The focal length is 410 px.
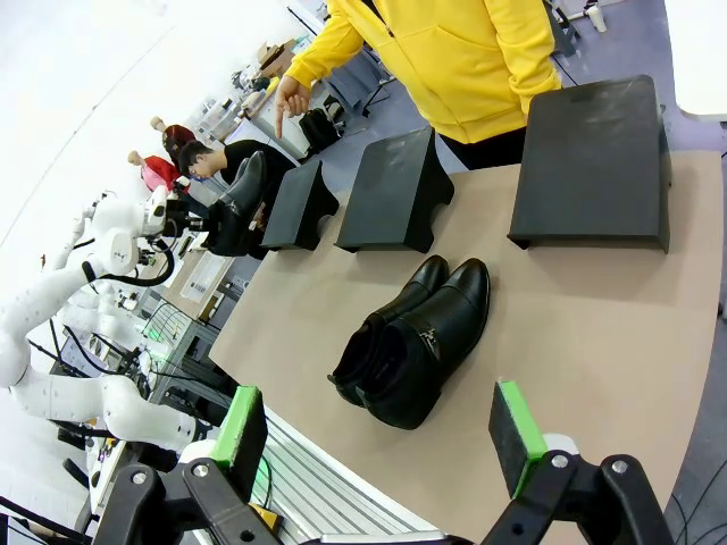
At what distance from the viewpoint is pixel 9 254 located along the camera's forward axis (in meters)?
3.506

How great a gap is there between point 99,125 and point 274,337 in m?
4.505

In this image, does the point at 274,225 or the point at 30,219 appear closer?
the point at 274,225

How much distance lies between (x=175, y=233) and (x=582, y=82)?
7.421 feet

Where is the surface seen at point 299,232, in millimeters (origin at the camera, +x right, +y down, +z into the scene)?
(-166, -124, 1033)

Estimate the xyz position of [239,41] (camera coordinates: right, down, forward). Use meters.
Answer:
(-1.588, -3.034, 4.434)

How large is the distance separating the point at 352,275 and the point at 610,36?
8.135ft

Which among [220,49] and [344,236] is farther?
[220,49]

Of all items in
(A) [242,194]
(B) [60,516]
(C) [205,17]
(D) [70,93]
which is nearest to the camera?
(A) [242,194]

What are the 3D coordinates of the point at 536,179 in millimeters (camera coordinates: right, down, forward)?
(240, -141, 528)

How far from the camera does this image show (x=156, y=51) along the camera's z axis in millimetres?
3955

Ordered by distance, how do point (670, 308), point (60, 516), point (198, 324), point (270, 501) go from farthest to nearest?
1. point (60, 516)
2. point (198, 324)
3. point (270, 501)
4. point (670, 308)

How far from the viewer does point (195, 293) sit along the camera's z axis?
2.037 metres

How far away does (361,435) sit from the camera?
1.978ft

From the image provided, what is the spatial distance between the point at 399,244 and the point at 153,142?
463.3 cm

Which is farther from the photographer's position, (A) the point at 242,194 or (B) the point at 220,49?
(B) the point at 220,49

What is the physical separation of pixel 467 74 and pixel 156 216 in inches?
29.76

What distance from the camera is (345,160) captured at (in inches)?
144.30

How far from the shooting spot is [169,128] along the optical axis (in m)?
3.895

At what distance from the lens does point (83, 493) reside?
2.639 m

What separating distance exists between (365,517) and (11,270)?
16.644ft

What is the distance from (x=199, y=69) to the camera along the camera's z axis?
14.083 feet

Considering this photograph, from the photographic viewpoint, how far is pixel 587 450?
1.214 feet
